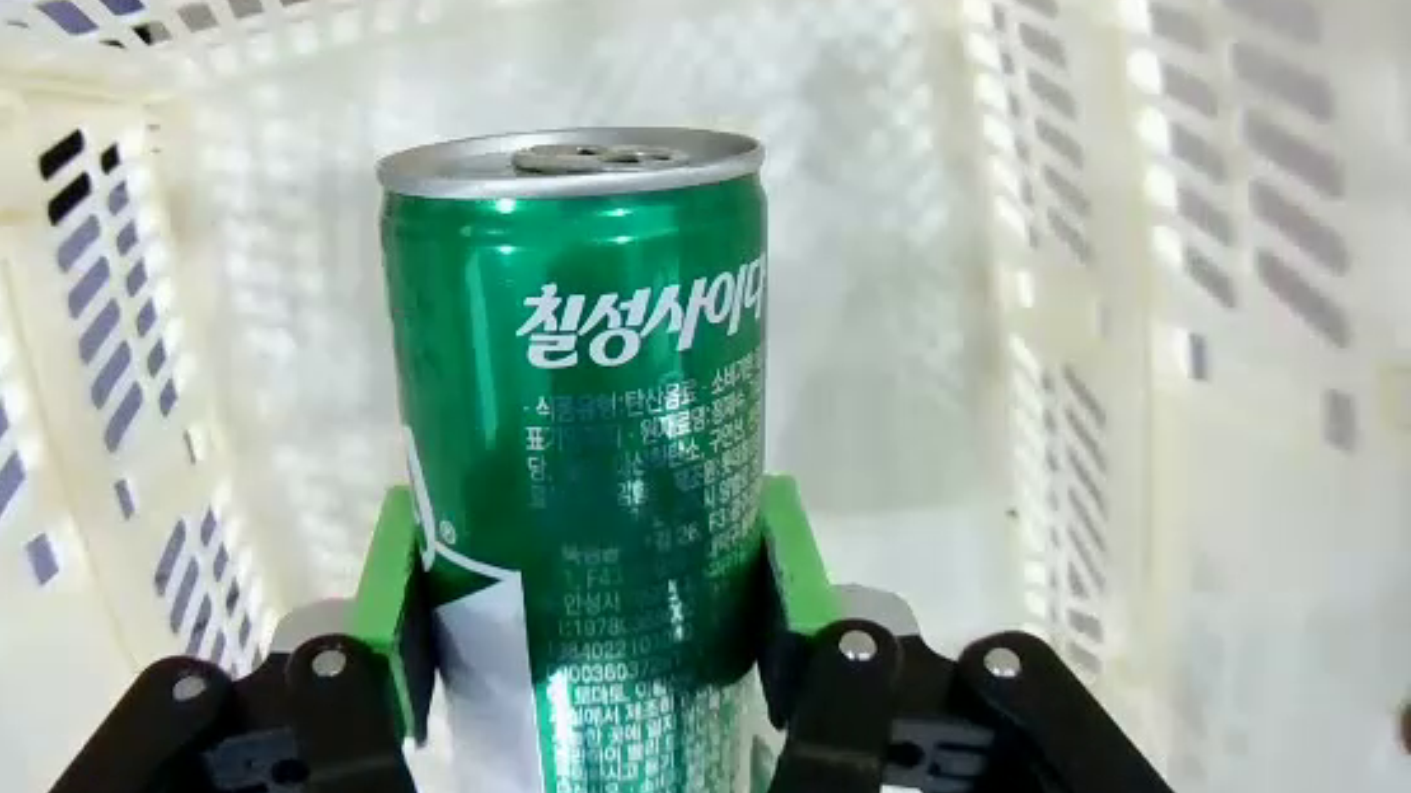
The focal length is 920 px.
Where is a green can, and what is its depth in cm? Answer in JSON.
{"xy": [578, 395], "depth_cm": 10.4}
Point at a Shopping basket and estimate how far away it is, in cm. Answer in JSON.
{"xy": [90, 39], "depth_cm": 17.0}
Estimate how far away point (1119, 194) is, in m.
0.168
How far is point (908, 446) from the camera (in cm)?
26.4
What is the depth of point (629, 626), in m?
0.112
